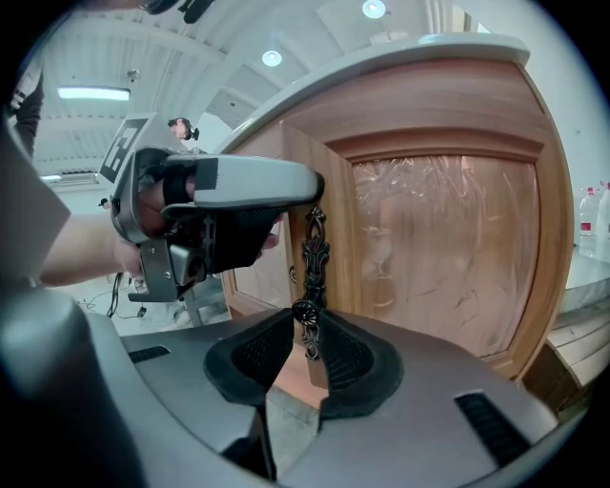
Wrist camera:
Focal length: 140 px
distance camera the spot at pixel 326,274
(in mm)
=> approx. 112 mm
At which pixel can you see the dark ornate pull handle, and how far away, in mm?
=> 312,253, 112 mm
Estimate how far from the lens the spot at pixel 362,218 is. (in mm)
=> approx. 139 mm
